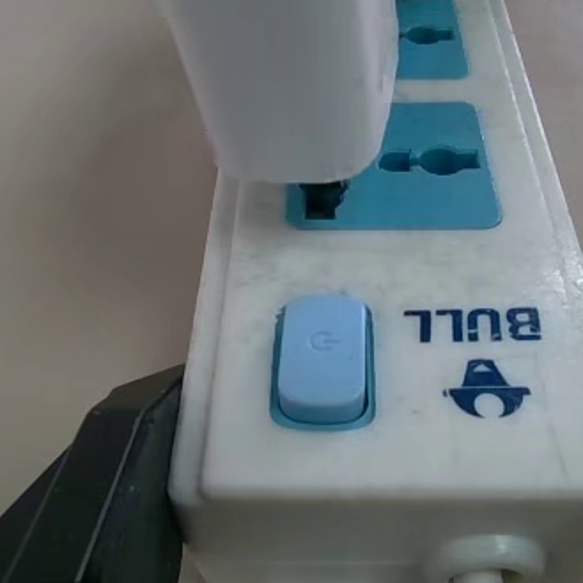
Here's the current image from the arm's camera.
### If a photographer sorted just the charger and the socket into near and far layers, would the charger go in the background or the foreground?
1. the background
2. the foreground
2

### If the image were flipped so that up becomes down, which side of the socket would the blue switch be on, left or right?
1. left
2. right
1

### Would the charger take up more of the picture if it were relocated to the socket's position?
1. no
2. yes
1

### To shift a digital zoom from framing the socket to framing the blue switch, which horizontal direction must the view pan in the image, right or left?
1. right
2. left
2

